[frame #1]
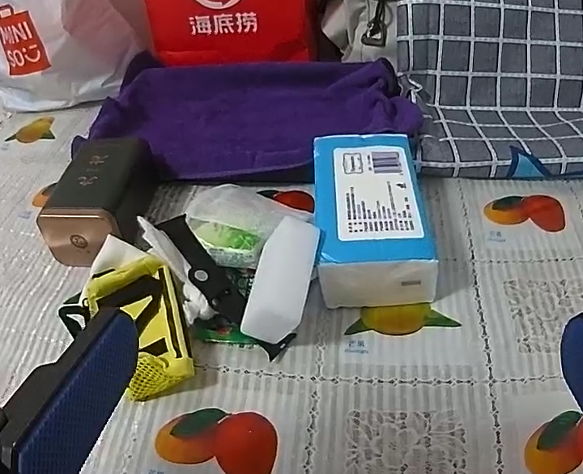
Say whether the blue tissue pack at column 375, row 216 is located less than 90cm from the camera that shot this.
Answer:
Yes.
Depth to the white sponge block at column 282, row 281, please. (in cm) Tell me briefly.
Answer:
34.5cm from the camera.
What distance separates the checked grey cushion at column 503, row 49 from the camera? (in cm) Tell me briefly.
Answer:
Roughly 53.4cm from the viewpoint.
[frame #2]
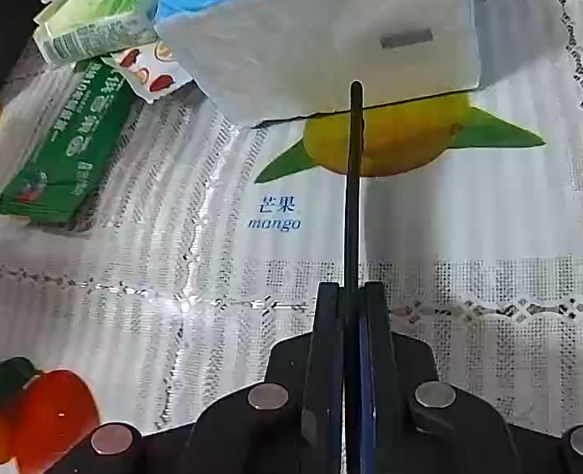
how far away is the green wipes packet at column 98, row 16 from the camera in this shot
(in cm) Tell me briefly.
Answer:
About 20.2cm.
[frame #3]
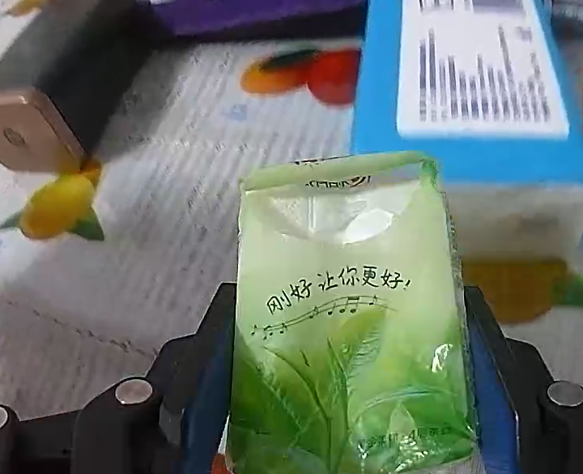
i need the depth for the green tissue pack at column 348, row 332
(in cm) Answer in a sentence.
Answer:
Its depth is about 10.2cm.
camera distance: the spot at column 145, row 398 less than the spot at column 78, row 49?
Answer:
Yes.
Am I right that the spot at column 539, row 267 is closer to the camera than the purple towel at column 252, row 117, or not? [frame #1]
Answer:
Yes.
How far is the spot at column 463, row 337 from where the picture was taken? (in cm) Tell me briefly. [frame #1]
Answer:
Looks like 35.9cm.
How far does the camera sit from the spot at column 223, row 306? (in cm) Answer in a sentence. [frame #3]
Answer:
The camera is 11.2cm from the spot at column 223, row 306.
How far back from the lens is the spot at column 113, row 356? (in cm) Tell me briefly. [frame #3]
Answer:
21.5cm from the camera.
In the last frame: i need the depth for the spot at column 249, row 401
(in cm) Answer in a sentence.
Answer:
Its depth is about 9.9cm.
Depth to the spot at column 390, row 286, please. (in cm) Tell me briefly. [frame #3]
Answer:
Approximately 10.5cm.
